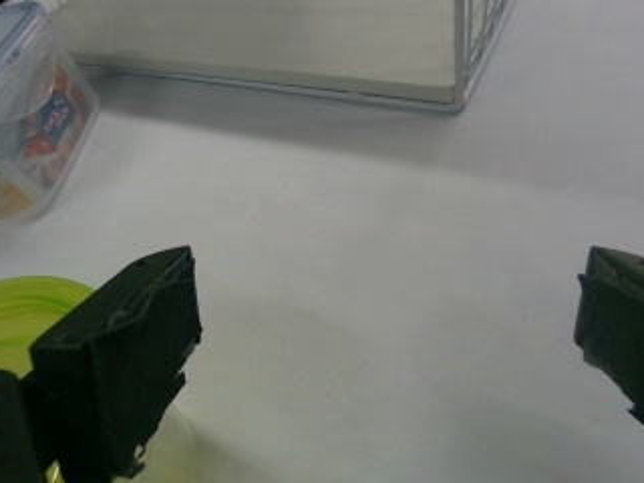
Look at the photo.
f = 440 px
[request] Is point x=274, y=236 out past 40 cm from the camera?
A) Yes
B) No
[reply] B
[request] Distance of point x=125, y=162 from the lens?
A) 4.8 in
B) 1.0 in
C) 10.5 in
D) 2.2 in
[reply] C
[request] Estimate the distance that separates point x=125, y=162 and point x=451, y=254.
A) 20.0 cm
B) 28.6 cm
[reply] A
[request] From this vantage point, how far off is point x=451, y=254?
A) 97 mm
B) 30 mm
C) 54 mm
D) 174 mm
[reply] D
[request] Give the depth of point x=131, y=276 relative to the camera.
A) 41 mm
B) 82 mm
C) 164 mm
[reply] B
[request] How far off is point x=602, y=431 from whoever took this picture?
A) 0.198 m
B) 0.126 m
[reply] B
